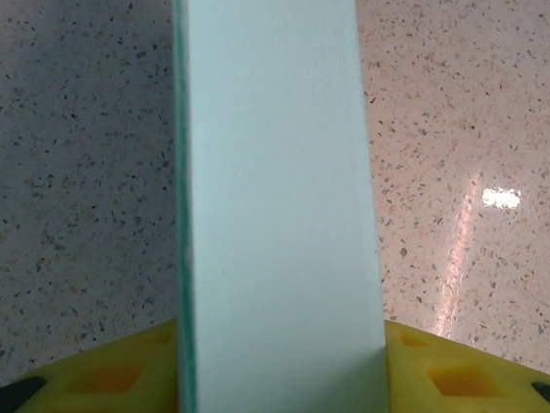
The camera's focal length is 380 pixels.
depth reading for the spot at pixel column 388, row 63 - 19.9 cm
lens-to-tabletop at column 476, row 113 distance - 19.7 cm
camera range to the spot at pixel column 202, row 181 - 7.2 cm
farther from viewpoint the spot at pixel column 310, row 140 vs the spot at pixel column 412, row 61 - The spot at pixel column 412, row 61
